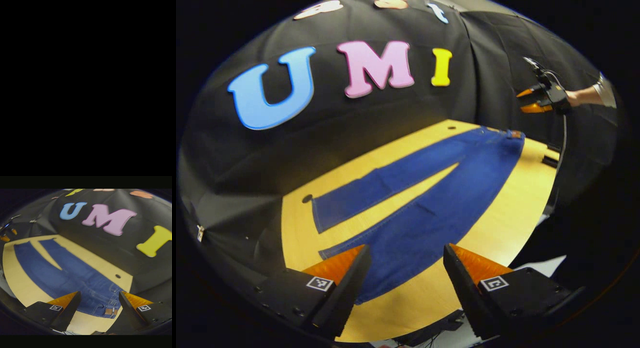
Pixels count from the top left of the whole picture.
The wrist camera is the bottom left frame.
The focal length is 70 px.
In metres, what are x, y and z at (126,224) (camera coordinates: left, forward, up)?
(-0.244, 0.358, 0.294)

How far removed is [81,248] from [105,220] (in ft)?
1.417

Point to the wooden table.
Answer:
(18, 288)

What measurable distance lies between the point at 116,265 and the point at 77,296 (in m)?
0.581

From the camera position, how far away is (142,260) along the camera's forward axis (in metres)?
0.428

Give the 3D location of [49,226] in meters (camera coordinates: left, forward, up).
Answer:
(0.602, 0.842, 0.622)

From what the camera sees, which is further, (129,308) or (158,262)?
(158,262)

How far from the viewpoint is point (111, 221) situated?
407mm

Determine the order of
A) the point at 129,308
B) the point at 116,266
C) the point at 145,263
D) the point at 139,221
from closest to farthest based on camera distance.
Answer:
the point at 129,308 → the point at 139,221 → the point at 145,263 → the point at 116,266

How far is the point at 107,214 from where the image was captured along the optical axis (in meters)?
0.383

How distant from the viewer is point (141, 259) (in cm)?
43.1

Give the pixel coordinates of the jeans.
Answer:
[71, 274]

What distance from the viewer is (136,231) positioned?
0.340m

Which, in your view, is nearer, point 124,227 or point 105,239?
point 124,227

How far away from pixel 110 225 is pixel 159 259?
46.7 centimetres

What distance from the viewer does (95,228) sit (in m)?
0.518

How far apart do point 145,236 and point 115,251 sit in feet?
0.948

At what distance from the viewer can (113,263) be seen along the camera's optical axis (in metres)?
0.633

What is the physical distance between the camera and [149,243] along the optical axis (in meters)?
0.323
